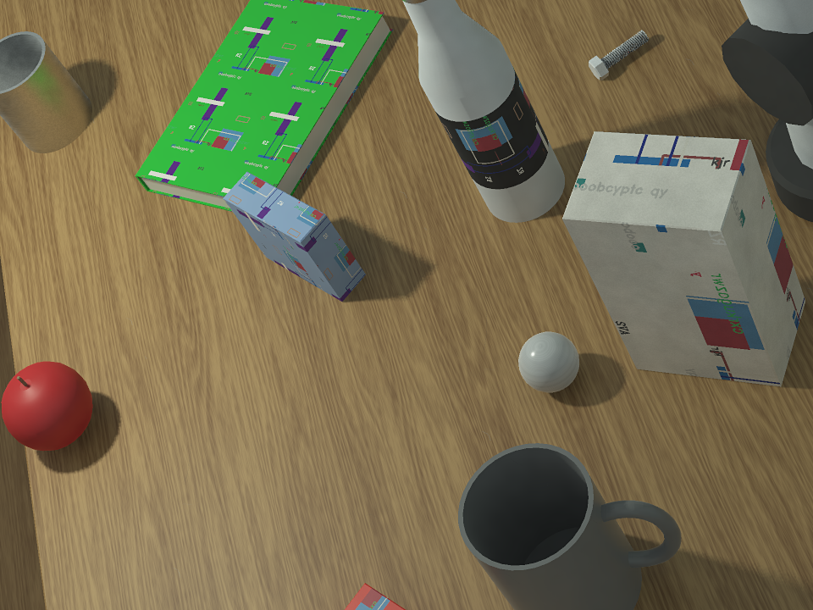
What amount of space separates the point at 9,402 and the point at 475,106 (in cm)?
39.9

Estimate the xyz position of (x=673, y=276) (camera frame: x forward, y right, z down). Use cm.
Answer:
(103.5, 15.7, -1.7)

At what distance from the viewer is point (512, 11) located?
137.9cm

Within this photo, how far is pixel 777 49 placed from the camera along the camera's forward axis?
103.9 centimetres

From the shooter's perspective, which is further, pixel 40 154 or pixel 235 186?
pixel 40 154

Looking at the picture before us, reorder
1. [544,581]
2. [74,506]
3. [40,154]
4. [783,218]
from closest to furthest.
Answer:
[544,581] < [783,218] < [74,506] < [40,154]

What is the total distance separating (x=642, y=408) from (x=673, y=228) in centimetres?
17.9

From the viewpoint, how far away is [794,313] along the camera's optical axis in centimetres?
111.4

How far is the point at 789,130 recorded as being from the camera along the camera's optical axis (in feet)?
3.728

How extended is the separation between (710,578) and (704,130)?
13.62 inches

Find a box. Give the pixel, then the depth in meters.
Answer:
(295, 235), 1.223 meters

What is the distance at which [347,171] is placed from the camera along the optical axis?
134.8 centimetres

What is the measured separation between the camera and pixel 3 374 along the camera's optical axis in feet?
8.293

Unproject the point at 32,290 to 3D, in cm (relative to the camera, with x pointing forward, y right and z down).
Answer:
(140.2, -29.7, -1.2)

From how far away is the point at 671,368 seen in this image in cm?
113.4

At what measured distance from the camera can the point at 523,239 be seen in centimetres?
124.7

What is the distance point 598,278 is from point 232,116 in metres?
0.438

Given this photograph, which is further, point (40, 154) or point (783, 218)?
point (40, 154)
